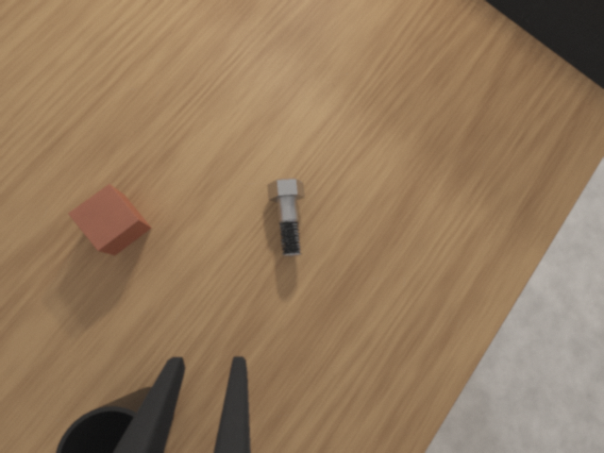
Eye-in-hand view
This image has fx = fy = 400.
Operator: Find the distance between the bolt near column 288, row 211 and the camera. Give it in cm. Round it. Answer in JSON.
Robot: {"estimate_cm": 38}
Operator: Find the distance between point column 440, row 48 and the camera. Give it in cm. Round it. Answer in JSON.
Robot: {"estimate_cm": 45}
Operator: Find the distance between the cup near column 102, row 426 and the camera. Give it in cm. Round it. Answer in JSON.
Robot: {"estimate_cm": 31}
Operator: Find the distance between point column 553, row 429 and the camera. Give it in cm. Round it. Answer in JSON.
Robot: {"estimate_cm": 110}
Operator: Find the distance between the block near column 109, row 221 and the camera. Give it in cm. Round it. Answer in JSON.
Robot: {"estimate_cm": 34}
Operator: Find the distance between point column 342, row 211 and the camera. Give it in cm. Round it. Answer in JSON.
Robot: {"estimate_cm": 41}
